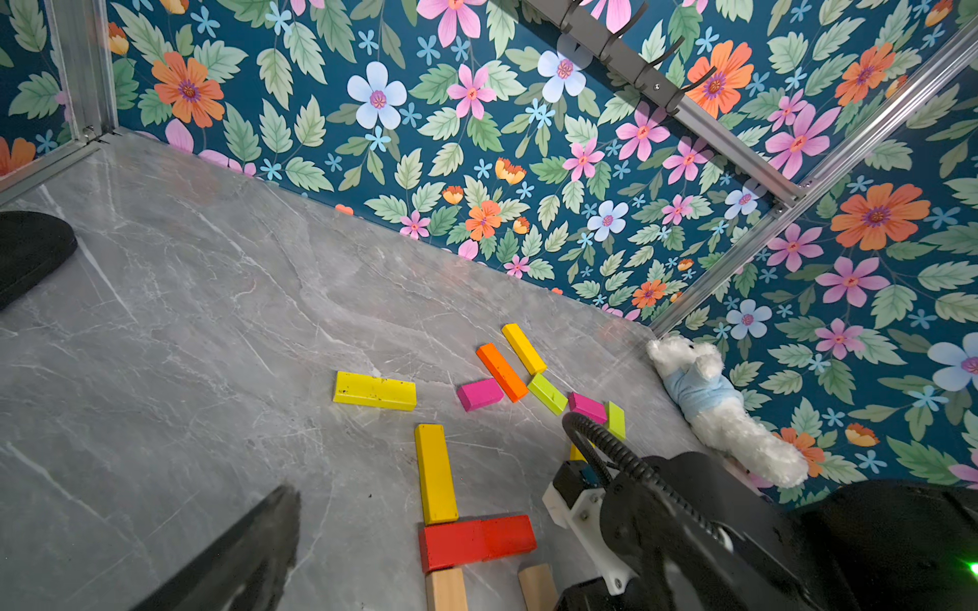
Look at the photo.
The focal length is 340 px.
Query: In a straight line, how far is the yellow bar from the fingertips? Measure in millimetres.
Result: 270 millimetres
